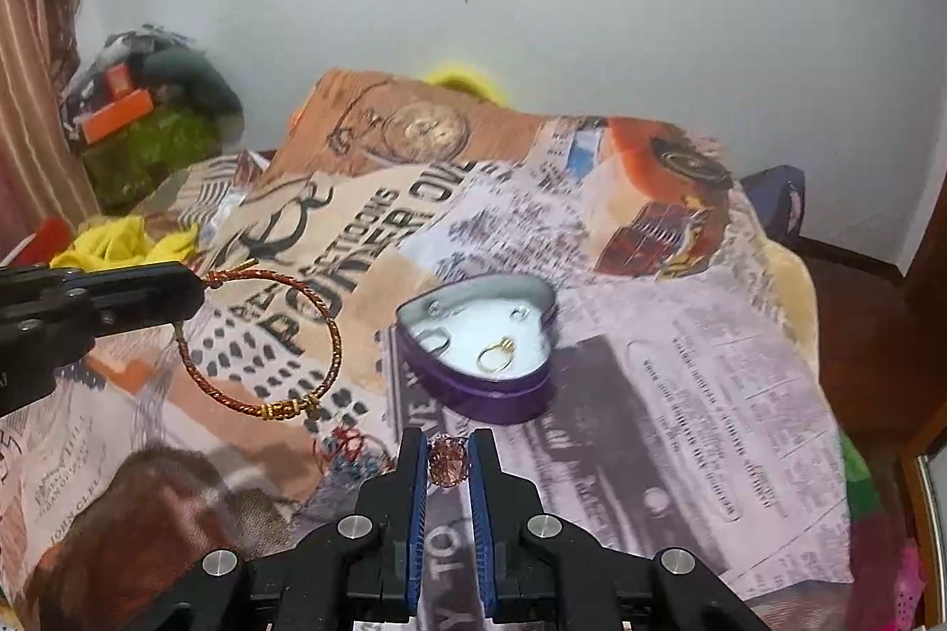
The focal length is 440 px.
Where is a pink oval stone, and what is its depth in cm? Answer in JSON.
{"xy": [449, 462], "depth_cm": 12.7}
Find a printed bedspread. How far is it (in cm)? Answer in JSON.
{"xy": [664, 363], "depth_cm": 24.6}
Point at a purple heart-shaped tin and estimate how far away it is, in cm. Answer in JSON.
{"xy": [478, 396], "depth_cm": 22.1}
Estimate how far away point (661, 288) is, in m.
0.309
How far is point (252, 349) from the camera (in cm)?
25.9
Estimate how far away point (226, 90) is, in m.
1.348
